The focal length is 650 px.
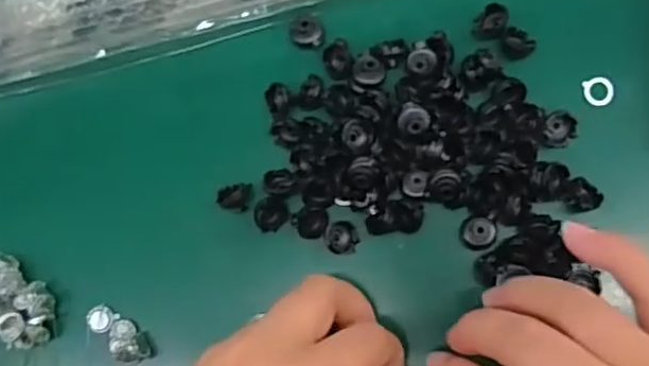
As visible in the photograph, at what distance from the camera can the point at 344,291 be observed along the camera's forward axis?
0.262 m

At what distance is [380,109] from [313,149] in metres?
0.035

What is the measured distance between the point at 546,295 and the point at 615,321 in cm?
2.4

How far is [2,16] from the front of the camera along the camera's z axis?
324 mm

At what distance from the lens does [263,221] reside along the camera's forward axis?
0.299m

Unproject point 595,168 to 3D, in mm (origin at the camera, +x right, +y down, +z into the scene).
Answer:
(124, -6, 292)

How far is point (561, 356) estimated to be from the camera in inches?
8.03

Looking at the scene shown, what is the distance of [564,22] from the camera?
30.6cm

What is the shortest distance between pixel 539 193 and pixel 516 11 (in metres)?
0.090

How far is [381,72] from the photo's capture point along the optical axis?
302 mm

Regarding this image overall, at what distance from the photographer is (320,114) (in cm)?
30.8

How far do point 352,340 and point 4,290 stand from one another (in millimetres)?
174

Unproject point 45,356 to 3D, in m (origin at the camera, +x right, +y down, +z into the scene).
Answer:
(-0.133, 0.084, 0.308)

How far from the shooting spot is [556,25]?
0.307 m

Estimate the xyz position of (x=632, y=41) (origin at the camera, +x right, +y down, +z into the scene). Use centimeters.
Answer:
(14.2, -6.3, 29.9)

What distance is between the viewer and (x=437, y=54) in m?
0.303

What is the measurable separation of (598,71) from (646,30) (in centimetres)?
2.8
